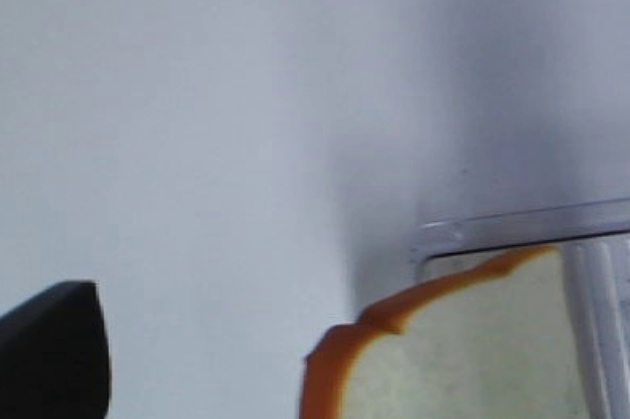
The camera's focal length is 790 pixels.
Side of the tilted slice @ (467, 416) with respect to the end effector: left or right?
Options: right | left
right
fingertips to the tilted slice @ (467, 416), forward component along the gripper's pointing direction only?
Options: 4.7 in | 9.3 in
4.7 in
